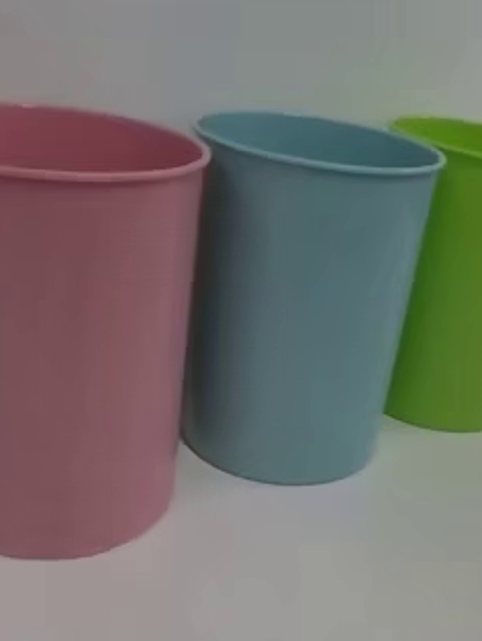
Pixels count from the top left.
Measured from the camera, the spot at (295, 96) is 624 mm away.
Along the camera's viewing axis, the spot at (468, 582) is 472 mm out.
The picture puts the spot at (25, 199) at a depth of 382 mm.
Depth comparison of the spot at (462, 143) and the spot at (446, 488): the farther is the spot at (462, 143).
